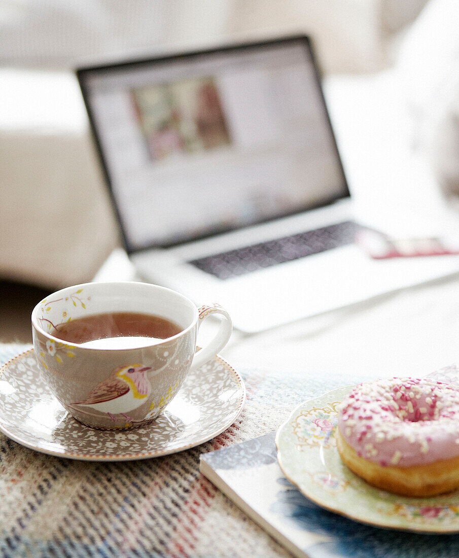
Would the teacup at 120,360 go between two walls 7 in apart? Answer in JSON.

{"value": true}

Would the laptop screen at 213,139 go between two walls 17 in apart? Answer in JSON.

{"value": true}

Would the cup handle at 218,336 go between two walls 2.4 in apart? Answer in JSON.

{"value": true}

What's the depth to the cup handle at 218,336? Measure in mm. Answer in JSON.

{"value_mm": 692}

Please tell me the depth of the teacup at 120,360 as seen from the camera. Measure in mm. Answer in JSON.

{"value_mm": 615}

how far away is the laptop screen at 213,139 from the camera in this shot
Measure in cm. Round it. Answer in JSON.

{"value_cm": 115}

